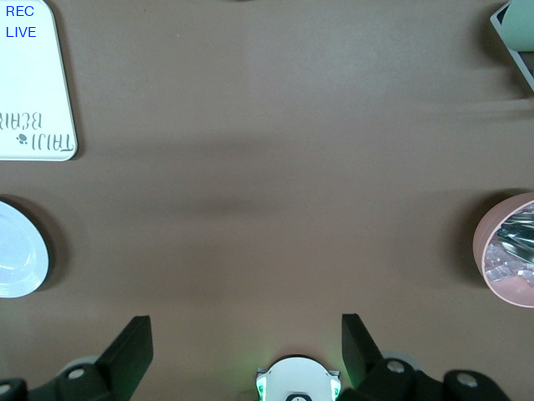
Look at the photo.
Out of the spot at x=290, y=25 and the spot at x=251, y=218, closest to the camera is the spot at x=290, y=25.
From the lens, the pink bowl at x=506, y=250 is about 559 mm away.
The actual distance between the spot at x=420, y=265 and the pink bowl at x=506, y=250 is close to 142 mm.
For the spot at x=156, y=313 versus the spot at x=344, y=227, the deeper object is the spot at x=156, y=313.
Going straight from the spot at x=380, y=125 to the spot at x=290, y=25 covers 216 mm.
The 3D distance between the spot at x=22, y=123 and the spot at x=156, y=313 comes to 449 mm.
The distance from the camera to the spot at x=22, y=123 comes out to 578 mm.
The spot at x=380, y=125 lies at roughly 541 mm from the camera.
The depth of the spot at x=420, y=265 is 618 mm.
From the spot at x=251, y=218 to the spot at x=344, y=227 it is 174 mm.
